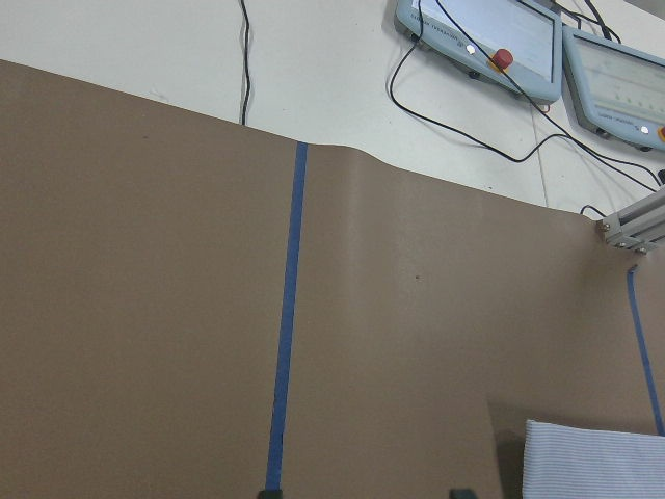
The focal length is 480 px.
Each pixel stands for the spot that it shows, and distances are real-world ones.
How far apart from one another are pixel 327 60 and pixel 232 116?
17.8cm

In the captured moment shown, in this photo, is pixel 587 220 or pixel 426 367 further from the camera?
pixel 587 220

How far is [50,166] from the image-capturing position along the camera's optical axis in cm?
36.0

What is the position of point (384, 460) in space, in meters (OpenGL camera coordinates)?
(0.040, -0.158, -0.369)

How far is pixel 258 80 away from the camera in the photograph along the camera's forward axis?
59.9cm

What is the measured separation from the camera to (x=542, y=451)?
1.309 feet

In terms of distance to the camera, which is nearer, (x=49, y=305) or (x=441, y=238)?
(x=49, y=305)

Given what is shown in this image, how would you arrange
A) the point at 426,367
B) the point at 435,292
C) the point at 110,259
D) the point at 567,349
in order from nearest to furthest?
the point at 110,259 < the point at 426,367 < the point at 435,292 < the point at 567,349

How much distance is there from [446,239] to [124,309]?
296 millimetres

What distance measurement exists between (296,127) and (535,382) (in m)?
0.387

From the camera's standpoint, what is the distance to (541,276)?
1.654 feet

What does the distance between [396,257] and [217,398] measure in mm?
200

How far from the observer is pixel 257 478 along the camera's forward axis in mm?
331

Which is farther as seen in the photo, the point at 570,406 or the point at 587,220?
the point at 587,220

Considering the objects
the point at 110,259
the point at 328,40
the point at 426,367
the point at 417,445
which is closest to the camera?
the point at 110,259

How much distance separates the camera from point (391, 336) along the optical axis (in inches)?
16.21

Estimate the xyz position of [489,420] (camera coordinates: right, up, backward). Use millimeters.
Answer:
(135, -145, -416)

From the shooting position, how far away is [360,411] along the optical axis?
376mm

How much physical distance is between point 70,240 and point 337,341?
0.213 metres

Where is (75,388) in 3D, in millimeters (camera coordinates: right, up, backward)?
(-166, -88, -311)

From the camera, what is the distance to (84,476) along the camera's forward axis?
295 mm

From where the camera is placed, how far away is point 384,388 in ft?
1.284

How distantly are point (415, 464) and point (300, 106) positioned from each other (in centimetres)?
43.1
